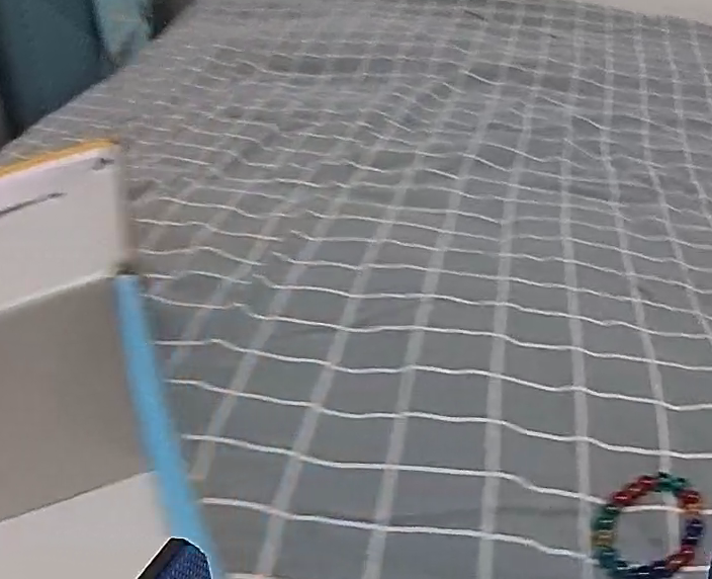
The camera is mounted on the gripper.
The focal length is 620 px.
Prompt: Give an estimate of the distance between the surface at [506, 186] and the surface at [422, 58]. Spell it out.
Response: Thirty-six centimetres

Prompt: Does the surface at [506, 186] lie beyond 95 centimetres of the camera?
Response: No

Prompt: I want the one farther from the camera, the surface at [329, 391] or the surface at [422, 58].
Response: The surface at [422, 58]

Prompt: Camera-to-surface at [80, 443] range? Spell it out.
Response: Twenty-eight centimetres

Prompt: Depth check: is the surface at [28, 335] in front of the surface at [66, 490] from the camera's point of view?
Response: Yes

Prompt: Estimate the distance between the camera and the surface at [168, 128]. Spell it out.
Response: Seventy-three centimetres

